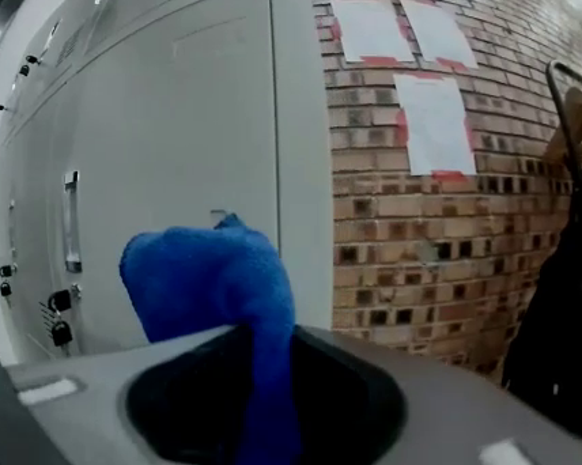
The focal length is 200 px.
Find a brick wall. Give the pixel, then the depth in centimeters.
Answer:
(431, 150), 49.3 centimeters

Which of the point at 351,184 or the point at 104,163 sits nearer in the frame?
the point at 104,163

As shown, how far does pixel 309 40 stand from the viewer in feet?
0.374

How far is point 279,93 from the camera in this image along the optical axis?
0.120m

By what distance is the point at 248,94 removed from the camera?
4.83 inches

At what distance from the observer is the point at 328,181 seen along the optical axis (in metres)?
0.123

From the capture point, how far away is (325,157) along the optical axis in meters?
0.122

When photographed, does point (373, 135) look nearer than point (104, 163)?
No

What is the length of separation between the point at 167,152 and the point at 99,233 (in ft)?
0.369

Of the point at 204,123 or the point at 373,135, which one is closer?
the point at 204,123

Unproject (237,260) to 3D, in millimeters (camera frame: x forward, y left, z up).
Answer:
(108, 29, -15)

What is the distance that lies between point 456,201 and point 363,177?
278mm

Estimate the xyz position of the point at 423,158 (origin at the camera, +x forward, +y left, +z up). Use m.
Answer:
(0.496, -0.365, 0.198)

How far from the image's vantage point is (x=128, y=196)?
0.143m

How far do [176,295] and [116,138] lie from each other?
6.34 inches

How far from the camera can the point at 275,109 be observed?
0.121m

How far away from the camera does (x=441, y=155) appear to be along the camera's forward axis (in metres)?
0.491

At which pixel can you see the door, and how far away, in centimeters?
(188, 163), 13.3 centimeters

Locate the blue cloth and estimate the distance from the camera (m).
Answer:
[220, 299], 0.108 m

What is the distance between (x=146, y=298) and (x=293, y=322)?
8.7 centimetres
